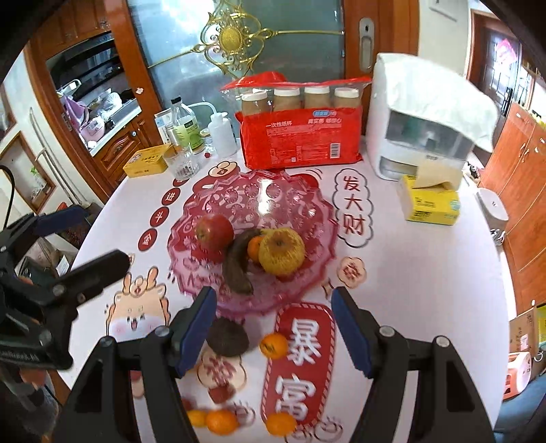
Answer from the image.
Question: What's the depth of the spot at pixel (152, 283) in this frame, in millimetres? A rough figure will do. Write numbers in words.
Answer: Three hundred fifty-four millimetres.

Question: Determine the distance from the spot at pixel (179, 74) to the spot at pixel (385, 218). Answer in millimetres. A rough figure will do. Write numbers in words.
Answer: Seven hundred three millimetres.

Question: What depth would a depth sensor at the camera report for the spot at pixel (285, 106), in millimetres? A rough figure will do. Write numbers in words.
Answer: Three hundred seventy-one millimetres.

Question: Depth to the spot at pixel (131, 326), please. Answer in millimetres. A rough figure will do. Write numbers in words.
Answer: Three hundred five millimetres.

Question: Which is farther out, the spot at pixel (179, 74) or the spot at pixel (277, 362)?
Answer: The spot at pixel (179, 74).

